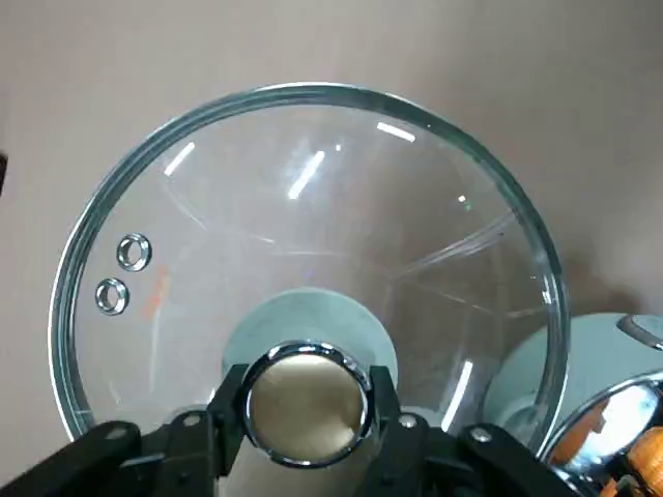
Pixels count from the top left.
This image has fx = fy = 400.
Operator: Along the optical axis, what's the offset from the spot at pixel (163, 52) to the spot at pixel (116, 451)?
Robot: -31.2 cm
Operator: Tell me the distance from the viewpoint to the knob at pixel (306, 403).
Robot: 12.1 cm
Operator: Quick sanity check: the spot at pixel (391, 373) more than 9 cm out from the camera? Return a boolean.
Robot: true
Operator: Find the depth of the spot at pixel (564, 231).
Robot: 42.8 cm
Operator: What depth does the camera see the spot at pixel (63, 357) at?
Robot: 17.7 cm
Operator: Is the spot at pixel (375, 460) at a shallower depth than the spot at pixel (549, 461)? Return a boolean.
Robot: true
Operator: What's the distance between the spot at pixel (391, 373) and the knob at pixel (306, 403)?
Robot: 3.8 cm
